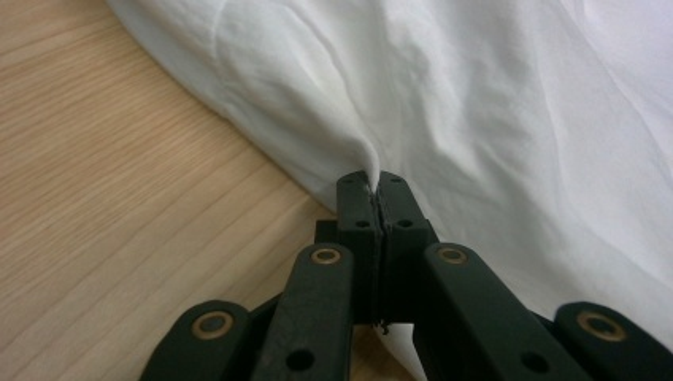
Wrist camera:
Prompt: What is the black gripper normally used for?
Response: It is used for grasping and holding objects.

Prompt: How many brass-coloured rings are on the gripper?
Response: There are four brass-coloured rings on the gripper.

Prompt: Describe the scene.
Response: A black gripper is pinching the edge of a piece of white fabric. The fabric lies loosely over a light surface with a wood grain, with soft folds running across it.

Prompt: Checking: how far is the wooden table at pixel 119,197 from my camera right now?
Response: ~10.8 centimetres.

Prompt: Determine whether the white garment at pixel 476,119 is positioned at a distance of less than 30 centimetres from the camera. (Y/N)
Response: Y.

